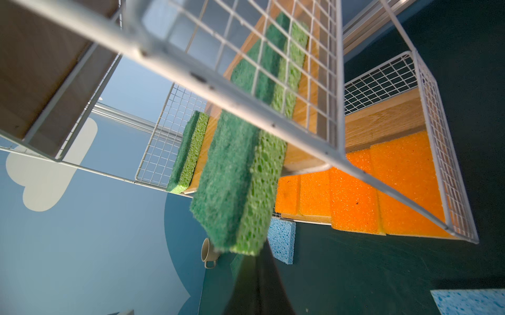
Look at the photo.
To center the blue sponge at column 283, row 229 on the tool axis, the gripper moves 6.5 centimeters right and 23.6 centimeters down.
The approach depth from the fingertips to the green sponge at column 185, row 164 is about 15.4 centimeters.
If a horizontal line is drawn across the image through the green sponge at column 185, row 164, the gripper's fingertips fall below it.
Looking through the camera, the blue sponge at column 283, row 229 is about 39.3 centimeters away.
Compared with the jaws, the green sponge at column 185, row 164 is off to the left.
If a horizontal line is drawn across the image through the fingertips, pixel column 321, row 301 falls below it.
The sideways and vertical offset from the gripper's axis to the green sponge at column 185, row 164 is 9.9 centimeters left and 4.4 centimeters down.
